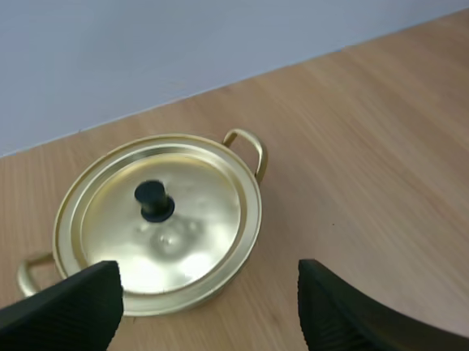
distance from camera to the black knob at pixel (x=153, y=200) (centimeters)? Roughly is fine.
23 centimeters
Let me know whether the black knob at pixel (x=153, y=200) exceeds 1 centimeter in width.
yes
